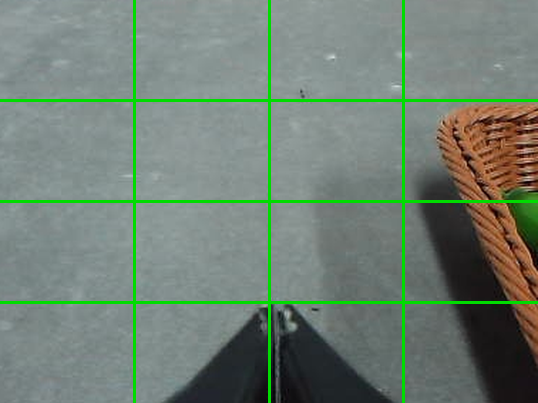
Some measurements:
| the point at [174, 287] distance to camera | 31.8 cm |
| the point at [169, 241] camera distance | 34.9 cm |
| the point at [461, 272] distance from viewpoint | 32.7 cm |
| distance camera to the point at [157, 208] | 37.5 cm |
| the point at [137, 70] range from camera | 54.5 cm |
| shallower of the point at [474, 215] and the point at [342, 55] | The point at [474, 215] |
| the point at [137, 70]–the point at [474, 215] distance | 36.1 cm |
